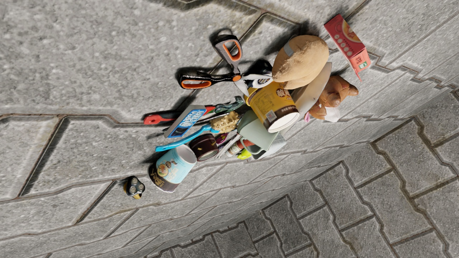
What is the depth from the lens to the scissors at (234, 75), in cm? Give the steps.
Opposite edges: (181, 87), (237, 38)
Actual span across the view ≈ 15.6 cm
Span in pixels = √((237 - 181)² + (87 - 38)²) = 74 px
Focal length ≈ 330 px
Distance = focal length × actual span / span in pixels = 330 × 15.6 / 74 = 69.6 cm
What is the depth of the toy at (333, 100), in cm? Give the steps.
Opposite edges: (337, 75), (307, 121)
Actual span across the view ≈ 18.0 cm
Span in pixels = √((337 - 307)² + (121 - 75)²) = 55 px
Distance = focal length × actual span / span in pixels = 330 × 18.0 / 55 = 108.0 cm
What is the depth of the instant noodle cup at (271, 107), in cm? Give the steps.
Opposite edges: (250, 87), (282, 129)
Actual span across the view ≈ 13.9 cm
Span in pixels = √((282 - 250)² + (129 - 87)²) = 53 px
Distance = focal length × actual span / span in pixels = 330 × 13.9 / 53 = 86.5 cm
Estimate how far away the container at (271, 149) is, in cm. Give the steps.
Opposite edges: (251, 153), (285, 139)
Actual span across the view ≈ 13.2 cm
Span in pixels = √((285 - 251)² + (153 - 139)²) = 37 px
Distance = focal length × actual span / span in pixels = 330 × 13.2 / 37 = 117.7 cm
